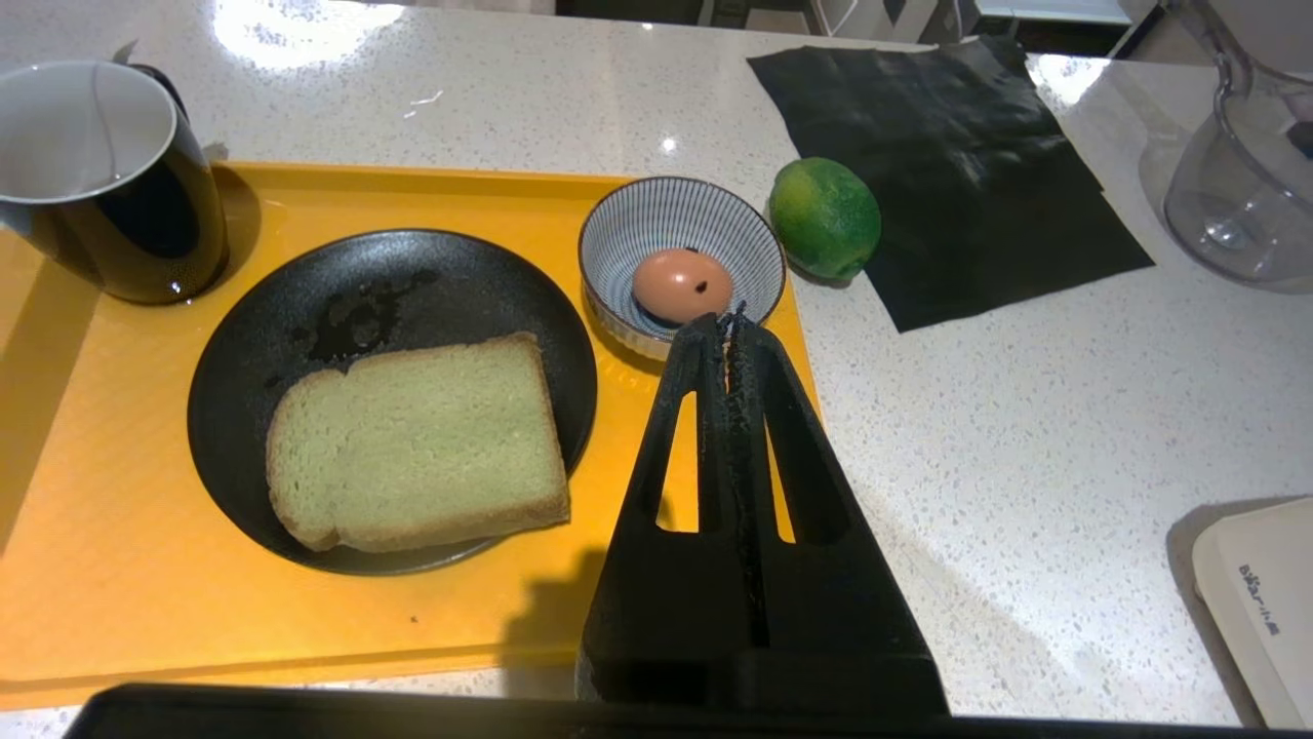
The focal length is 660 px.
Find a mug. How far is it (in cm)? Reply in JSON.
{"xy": [66, 172], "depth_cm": 33.1}
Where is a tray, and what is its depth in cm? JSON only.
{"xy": [148, 596], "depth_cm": 29.6}
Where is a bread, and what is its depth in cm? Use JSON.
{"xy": [412, 450], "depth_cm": 31.7}
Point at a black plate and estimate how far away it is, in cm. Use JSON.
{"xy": [390, 290], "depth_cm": 38.4}
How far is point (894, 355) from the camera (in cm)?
43.0
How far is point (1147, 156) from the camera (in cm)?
58.5
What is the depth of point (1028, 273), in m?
0.485
